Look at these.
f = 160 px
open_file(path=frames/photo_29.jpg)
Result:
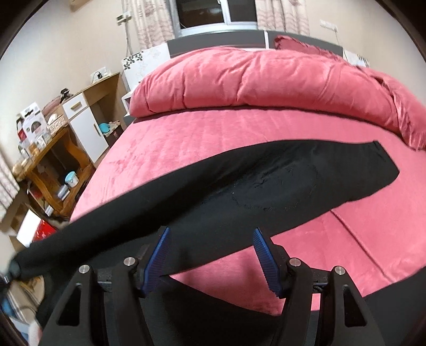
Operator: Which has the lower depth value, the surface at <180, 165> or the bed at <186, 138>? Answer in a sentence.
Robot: Between the surface at <180, 165> and the bed at <186, 138>, the one closer to the camera is the surface at <180, 165>.
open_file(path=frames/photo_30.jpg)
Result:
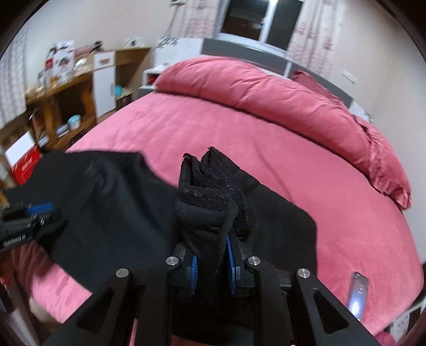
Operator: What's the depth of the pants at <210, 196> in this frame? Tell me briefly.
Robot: The pants at <210, 196> are at a depth of 11.8 centimetres.
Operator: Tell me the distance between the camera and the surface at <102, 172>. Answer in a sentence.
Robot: The camera's distance to the surface at <102, 172> comes out to 22.8 centimetres.
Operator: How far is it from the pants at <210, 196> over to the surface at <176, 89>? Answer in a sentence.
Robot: Measured in 3D, the distance from the pants at <210, 196> to the surface at <176, 89> is 68.0 centimetres.
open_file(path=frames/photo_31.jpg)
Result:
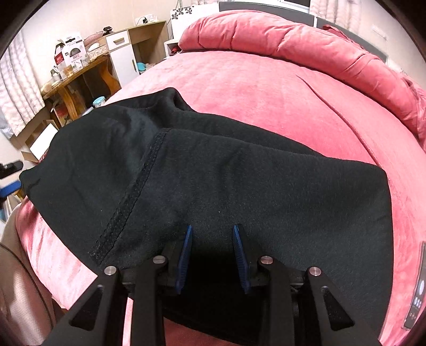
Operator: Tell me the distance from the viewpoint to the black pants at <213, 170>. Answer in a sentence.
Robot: The camera sees the black pants at <213, 170> at a depth of 13.4 centimetres.
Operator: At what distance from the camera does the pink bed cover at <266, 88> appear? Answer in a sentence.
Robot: The pink bed cover at <266, 88> sits 27.1 centimetres from the camera.
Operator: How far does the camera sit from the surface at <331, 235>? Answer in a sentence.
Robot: The camera's distance to the surface at <331, 235> comes out to 10.5 centimetres.
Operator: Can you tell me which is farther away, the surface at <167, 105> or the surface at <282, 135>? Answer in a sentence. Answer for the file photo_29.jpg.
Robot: In terms of distance to the camera, between the surface at <167, 105> and the surface at <282, 135> the larger belongs to the surface at <167, 105>.
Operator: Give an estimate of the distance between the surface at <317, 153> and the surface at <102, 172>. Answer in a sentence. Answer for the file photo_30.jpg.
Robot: The segment joining the surface at <317, 153> and the surface at <102, 172> has a length of 64.7 centimetres.
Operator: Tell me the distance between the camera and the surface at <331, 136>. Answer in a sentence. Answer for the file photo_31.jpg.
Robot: The distance between the lens and the surface at <331, 136> is 19.0 centimetres.
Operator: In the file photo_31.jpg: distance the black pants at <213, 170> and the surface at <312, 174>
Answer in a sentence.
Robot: The surface at <312, 174> lies at a distance from the black pants at <213, 170> of about 8.8 centimetres.
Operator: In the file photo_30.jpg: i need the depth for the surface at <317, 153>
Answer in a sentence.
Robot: Seen from the camera, the surface at <317, 153> lies at a depth of 50.9 centimetres.
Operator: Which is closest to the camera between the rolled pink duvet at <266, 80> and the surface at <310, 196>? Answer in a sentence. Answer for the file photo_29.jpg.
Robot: Looking at the rolled pink duvet at <266, 80> and the surface at <310, 196>, what sits nearer the lens is the surface at <310, 196>.
